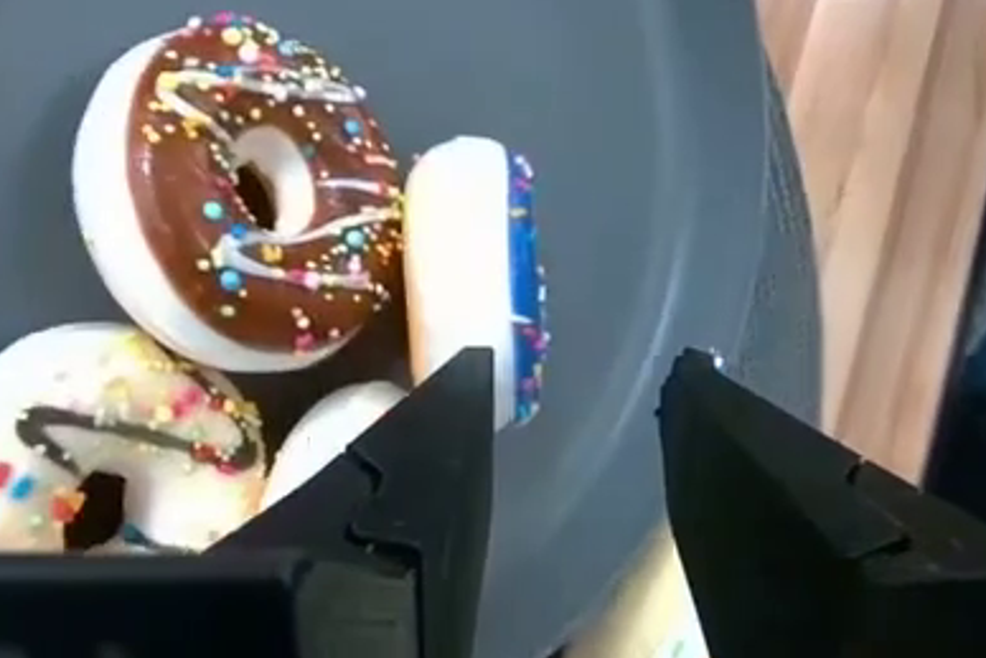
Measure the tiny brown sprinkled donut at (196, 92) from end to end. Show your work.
Real size ≈ 4.6 cm
Edge pixels: (161, 40), (321, 360)
Size in pixels = √((321 - 161)² + (360 - 40)²) = 358 px
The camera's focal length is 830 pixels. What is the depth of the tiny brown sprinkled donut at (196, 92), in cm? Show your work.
Distance = focal length · real size / size in pixels = 830 · 4.6 / 358 = 10.7 cm
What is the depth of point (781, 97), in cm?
25.4
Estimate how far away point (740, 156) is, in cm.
21.1
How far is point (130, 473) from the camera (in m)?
0.098
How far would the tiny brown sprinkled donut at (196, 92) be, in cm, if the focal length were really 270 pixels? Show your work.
Distance = focal length · real size / size in pixels = 270 · 4.6 / 358 = 3.5 cm
